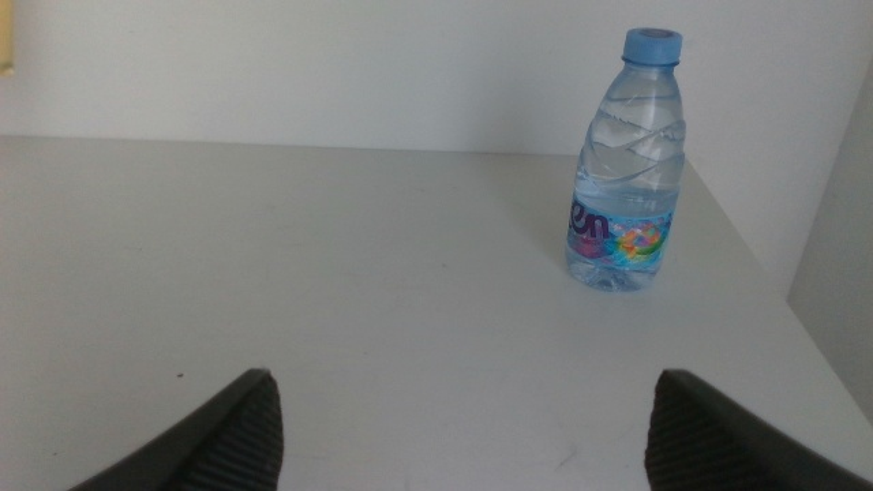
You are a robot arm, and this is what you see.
<question>How far from the camera would you say the blue cap is?</question>
<answer>Around 34.5 centimeters.</answer>
<question>For alignment with the bottle, is a rightward move of the end effector required? (yes/no)</question>
<answer>Yes.</answer>
<question>The bottle — how far ahead of the fingertips along the approach axis?</question>
<answer>Around 27.4 centimeters.</answer>
<question>End effector frame, image vertical: up or down toward the blue cap?</question>
<answer>Up.</answer>
<question>In this wrist-cam shot, is the blue cap on the left or the right side of the fingers?</question>
<answer>Right.</answer>
